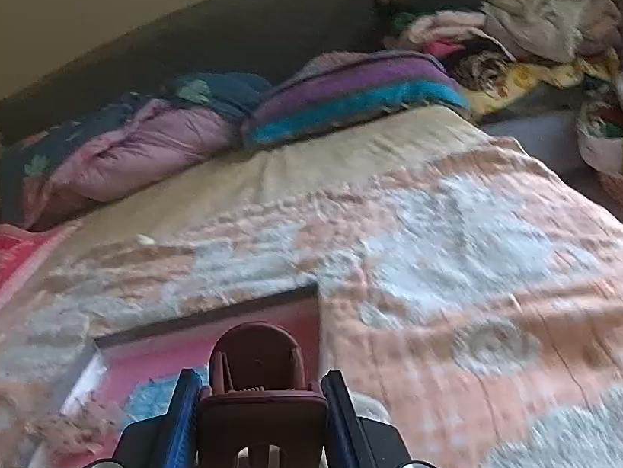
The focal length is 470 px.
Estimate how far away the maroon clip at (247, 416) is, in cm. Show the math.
True size ≈ 2.9 cm
Endpoints: (193, 416), (327, 416)
Size in the image = 327 - 193 = 134 px
Distance from the camera = focal length * true size / size in the image = 470 * 2.9 / 134 = 10.2 cm
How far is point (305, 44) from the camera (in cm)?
192.9
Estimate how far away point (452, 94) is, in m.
1.178
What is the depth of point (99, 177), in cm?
144.0
